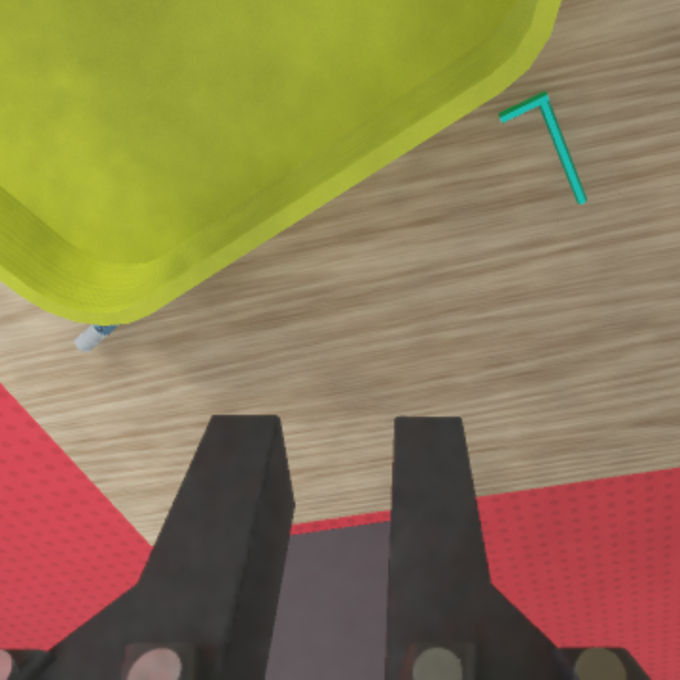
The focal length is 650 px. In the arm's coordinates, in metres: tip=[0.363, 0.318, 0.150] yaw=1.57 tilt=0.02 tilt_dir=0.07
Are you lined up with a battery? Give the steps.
Battery: at (93, 336)
Going straight down, the gripper lands at: (391, 20)
Offset right in the picture ≈ -0.168 m
Offset up in the picture ≈ -0.168 m
Picture right, in the arm's axes = (cos(yaw), sin(yaw)) = (cos(1.57), sin(1.57)) = (0.001, 1.000)
Picture up, in the arm's axes = (-sin(yaw), cos(yaw)) = (-1.000, 0.001)
Move = offset right × picture right + offset up × picture up = -0.168 × (0.001, 1.000) + (-0.168) × (-1.000, 0.001) = (0.168, -0.168) m
Goal = tip + move = (0.363, 0.318) + (0.168, -0.168) = (0.531, 0.150) m
Distance to move = √(0.168² + (-0.168)²) = 0.238 m
Lined up (within 0.02 m)? 0.238 ≥ 0.02, so no
